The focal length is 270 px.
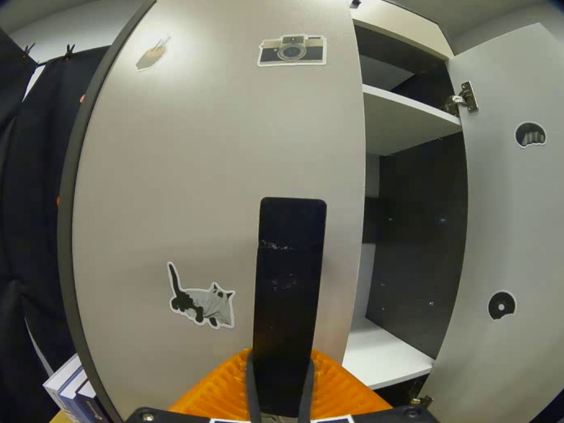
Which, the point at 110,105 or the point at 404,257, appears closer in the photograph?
the point at 110,105

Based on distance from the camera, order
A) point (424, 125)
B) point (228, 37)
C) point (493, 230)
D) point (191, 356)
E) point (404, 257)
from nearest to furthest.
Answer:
1. point (191, 356)
2. point (228, 37)
3. point (493, 230)
4. point (424, 125)
5. point (404, 257)

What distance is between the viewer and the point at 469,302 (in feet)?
0.91

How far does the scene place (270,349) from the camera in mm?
119

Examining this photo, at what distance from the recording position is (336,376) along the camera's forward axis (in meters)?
0.10

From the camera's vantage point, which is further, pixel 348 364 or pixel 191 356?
pixel 348 364

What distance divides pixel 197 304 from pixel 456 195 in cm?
39.0

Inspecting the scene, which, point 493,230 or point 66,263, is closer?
point 66,263

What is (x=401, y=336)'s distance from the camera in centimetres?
42.2

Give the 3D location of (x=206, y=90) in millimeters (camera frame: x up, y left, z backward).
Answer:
(122, 65, -201)

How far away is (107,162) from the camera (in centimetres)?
19.5

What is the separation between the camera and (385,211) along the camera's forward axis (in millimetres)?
541

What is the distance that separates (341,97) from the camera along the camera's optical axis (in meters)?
0.18

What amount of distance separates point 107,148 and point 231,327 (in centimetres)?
20.8

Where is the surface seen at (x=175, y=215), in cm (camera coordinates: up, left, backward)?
(-0.3, 8.1, -18.9)

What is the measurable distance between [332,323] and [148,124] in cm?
23.6

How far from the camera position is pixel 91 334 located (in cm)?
18.0

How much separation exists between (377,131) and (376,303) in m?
0.41

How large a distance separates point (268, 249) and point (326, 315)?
7.9 centimetres

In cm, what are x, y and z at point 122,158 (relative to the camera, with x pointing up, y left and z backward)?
(5.6, 14.0, -19.6)

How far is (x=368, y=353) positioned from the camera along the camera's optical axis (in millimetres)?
378

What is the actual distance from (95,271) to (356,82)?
0.29m

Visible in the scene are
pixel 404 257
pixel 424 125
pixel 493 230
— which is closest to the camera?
pixel 493 230
